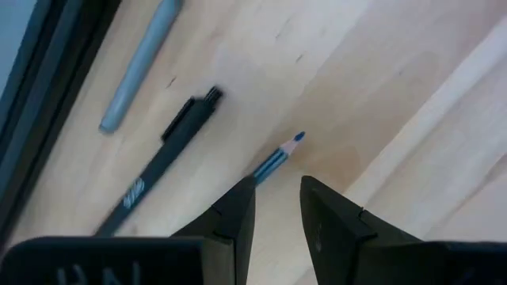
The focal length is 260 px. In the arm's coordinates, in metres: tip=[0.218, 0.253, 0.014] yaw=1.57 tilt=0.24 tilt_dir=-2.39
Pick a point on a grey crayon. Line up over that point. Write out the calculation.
Grey crayon: pixel (142, 64)
Where the gripper would land: (282, 174)
Gap right in the image ≈ -0.070 m
Gap up in the image ≈ 0.055 m
Image right, in the arm's axes = (cos(yaw), sin(yaw)) = (cos(1.57), sin(1.57)) = (0.001, 1.000)
Image up, in the arm's axes = (-sin(yaw), cos(yaw)) = (-1.000, 0.001)
Move = gap right · image right + gap up · image up = -0.070 · (0.001, 1.000) + 0.055 · (-1.000, 0.001) = (-0.055, -0.070) m
New position = tip + move = (0.218, 0.253) + (-0.055, -0.070) = (0.163, 0.183) m
Distance to move = √((-0.055)² + (-0.070)²) = 0.089 m
Lined up before the move (within 0.02 m)? 0.089 ≥ 0.02, so no
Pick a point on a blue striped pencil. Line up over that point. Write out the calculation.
Blue striped pencil: pixel (279, 155)
Where the gripper would land: (282, 174)
Gap right in the image ≈ -0.002 m
Gap up in the image ≈ 0.010 m
Image right, in the arm's axes = (cos(yaw), sin(yaw)) = (cos(1.57), sin(1.57)) = (0.001, 1.000)
Image up, in the arm's axes = (-sin(yaw), cos(yaw)) = (-1.000, 0.001)
Move = gap right · image right + gap up · image up = -0.002 · (0.001, 1.000) + 0.010 · (-1.000, 0.001) = (-0.010, -0.002) m
New position = tip + move = (0.218, 0.253) + (-0.010, -0.002) = (0.208, 0.251) m
Distance to move = √((-0.010)² + (-0.002)²) = 0.010 m
Lined up before the move (within 0.02 m)? 0.010 < 0.02, so yes
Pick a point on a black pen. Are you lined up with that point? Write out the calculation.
Black pen: pixel (162, 158)
Where the gripper would land: (282, 174)
Gap right in the image ≈ -0.063 m
Gap up in the image ≈ 0.007 m
Image right, in the arm's axes = (cos(yaw), sin(yaw)) = (cos(1.57), sin(1.57)) = (0.001, 1.000)
Image up, in the arm's axes = (-sin(yaw), cos(yaw)) = (-1.000, 0.001)
Move = gap right · image right + gap up · image up = -0.063 · (0.001, 1.000) + 0.007 · (-1.000, 0.001) = (-0.007, -0.063) m
New position = tip + move = (0.218, 0.253) + (-0.007, -0.063) = (0.211, 0.190) m
Distance to move = √((-0.007)² + (-0.063)²) = 0.063 m
Lined up (within 0.02 m)? 0.063 ≥ 0.02, so no
